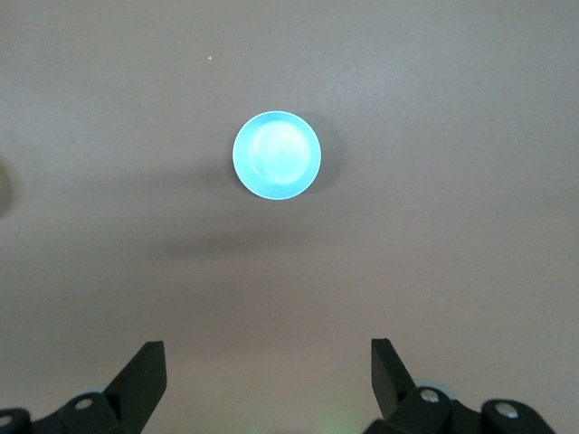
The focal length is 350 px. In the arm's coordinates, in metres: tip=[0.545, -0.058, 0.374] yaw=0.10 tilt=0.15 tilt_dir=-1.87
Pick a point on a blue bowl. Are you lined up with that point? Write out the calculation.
Blue bowl: pixel (276, 155)
Spot straight below the gripper: (296, 194)
Error right in the image: about -0.029 m
Error up in the image: about 0.058 m
Image right, in the arm's axes = (cos(yaw), sin(yaw)) = (cos(0.10), sin(0.10)) = (0.995, 0.100)
Image up, in the arm's axes = (-sin(yaw), cos(yaw)) = (-0.100, 0.995)
Move = error right * image right + error up * image up = -0.029 * (0.995, 0.100) + 0.058 * (-0.100, 0.995) = (-0.035, 0.055) m
Goal = tip + move = (0.545, -0.058) + (-0.035, 0.055) = (0.510, -0.003) m
Length of the move = sqrt((-0.035)^2 + 0.055^2) = 0.065 m
Lined up (within 0.02 m)? 0.065 >= 0.02, so no
